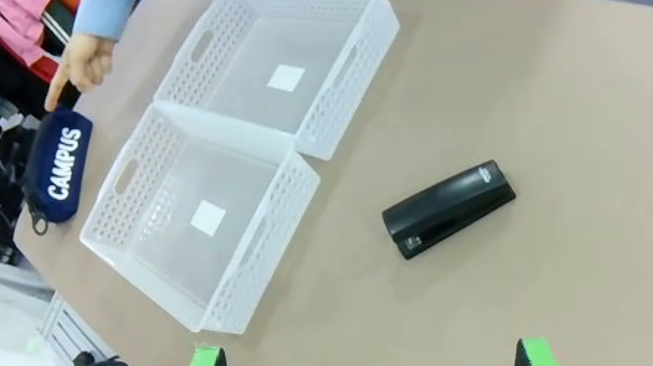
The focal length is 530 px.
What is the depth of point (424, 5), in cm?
61.9
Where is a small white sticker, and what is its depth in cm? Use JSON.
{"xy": [286, 77], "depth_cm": 68.2}
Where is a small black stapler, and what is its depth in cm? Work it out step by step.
Position in the image: (424, 219)
Endpoints: (392, 237), (501, 175)
Span in the image = √((501 − 392)² + (237 − 175)²) = 125 px
Physical span ≈ 11.0 cm
Depth = focal length × physical span ÷ span in the image = 530 × 11.0 ÷ 125 = 46.6 cm
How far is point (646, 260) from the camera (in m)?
0.395
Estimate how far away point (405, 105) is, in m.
0.572
